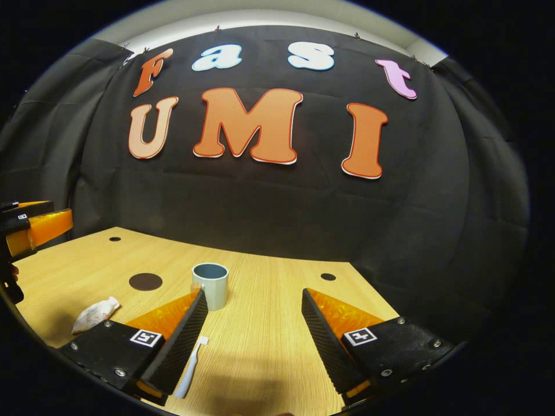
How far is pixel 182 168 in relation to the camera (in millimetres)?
609

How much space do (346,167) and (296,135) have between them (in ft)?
0.651

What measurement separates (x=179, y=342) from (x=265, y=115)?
64.0cm

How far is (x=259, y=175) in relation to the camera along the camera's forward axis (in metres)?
0.602

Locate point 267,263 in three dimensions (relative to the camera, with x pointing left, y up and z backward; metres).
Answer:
(0.032, -0.219, -0.621)

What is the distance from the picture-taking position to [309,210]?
0.628 m

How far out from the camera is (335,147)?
554 millimetres

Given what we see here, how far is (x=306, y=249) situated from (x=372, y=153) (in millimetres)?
457

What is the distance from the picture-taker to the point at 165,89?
1.707 ft

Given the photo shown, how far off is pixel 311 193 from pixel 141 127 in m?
0.769

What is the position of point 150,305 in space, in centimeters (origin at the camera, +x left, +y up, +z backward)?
(26.3, -23.9, -27.3)

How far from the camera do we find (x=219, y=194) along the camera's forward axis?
630mm

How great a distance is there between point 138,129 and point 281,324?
0.946 meters

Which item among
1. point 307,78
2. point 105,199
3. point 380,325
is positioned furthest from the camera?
point 105,199

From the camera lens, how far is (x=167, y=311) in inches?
3.56

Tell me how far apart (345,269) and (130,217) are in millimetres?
961

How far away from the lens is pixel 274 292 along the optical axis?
1.435ft

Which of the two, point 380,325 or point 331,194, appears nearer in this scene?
point 380,325

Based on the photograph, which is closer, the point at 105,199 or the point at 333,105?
the point at 333,105

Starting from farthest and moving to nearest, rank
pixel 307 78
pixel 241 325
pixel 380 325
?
pixel 307 78 → pixel 241 325 → pixel 380 325

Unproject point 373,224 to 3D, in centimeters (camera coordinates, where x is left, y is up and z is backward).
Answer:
(-35.7, -6.5, -61.9)

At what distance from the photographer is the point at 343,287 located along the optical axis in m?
0.484

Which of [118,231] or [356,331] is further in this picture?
[118,231]
